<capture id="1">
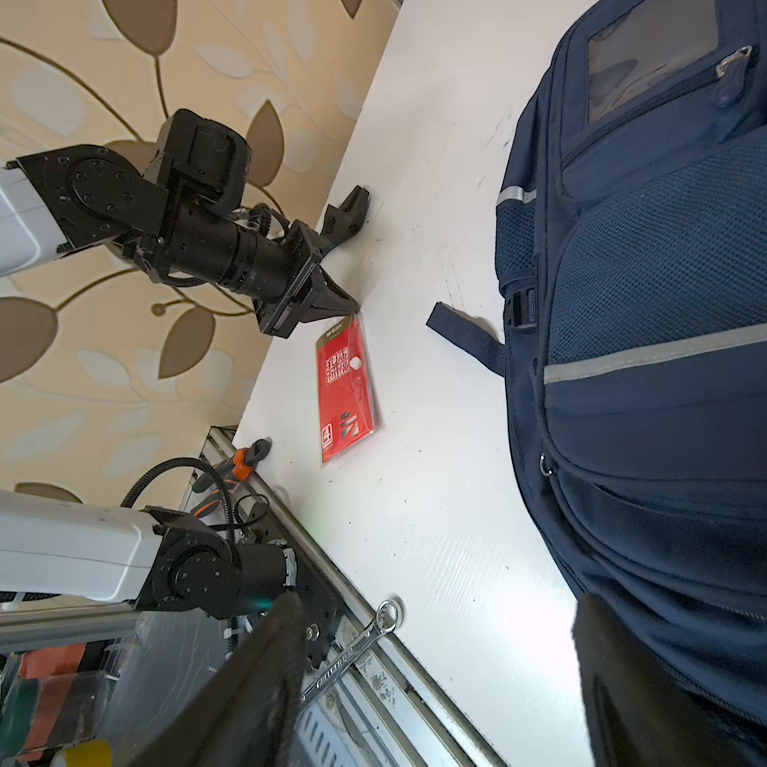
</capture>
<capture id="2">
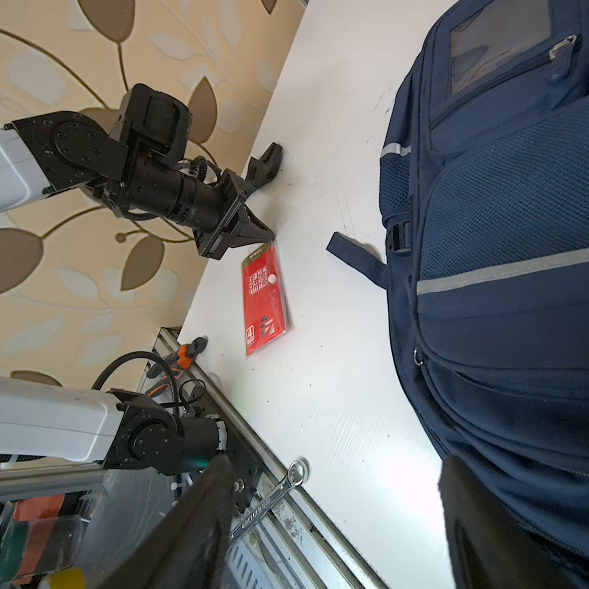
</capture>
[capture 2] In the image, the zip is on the right.
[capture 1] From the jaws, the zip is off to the right as seen in the photo.
